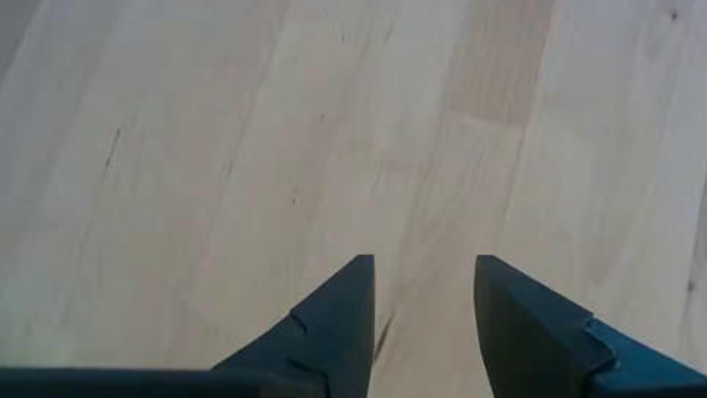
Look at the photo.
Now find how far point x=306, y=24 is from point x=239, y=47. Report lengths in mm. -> 39 mm
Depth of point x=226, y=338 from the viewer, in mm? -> 234 mm
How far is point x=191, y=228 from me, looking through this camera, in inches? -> 9.7 in
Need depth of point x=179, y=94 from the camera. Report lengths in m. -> 0.260 m
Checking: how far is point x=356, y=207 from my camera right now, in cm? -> 24.1 cm
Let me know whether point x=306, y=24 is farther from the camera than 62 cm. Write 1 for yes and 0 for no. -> 0
